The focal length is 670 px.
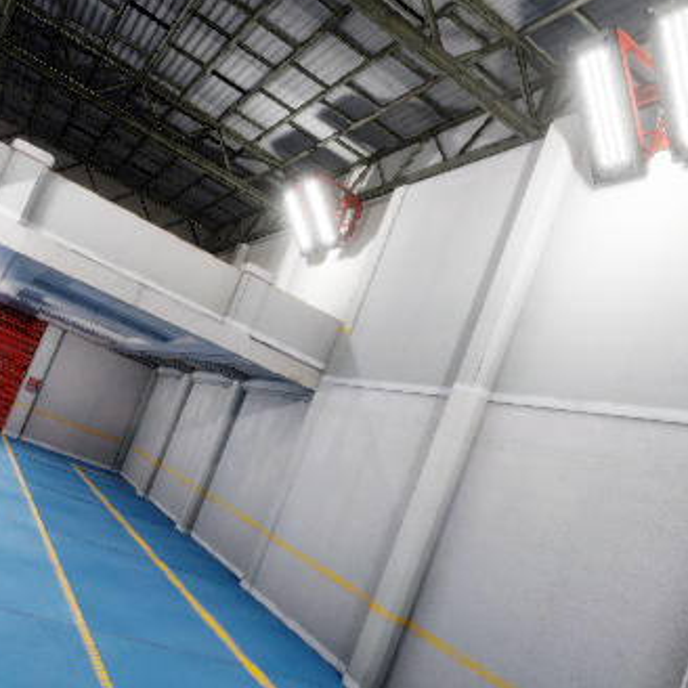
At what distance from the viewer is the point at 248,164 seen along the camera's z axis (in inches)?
695

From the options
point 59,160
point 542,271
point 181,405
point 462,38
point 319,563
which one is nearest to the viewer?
point 542,271

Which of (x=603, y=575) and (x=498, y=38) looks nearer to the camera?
(x=603, y=575)

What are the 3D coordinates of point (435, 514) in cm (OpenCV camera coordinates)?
(110, 216, 837)

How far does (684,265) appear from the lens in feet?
24.2

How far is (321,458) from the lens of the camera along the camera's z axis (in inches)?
447

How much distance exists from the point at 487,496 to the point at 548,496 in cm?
85

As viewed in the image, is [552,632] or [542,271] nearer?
[552,632]

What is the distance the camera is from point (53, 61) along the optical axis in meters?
15.8

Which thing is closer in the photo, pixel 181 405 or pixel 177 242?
pixel 177 242

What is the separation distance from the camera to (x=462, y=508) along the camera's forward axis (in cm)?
827

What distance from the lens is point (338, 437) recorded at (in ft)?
36.8

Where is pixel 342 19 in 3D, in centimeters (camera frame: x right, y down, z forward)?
(-10, -507, 1121)

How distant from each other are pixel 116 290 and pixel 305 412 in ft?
14.3

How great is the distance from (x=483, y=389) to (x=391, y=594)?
283cm

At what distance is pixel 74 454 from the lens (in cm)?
2122

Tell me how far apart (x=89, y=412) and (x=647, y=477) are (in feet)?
61.6

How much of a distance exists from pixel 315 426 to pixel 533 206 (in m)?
5.15

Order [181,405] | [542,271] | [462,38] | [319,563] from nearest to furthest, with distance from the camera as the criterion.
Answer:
[542,271], [319,563], [462,38], [181,405]

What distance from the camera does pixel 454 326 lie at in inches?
395

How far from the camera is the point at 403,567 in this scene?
8.28 m

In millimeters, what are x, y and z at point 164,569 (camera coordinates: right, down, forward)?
(-2956, 3716, 10441)

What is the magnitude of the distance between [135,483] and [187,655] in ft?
45.7
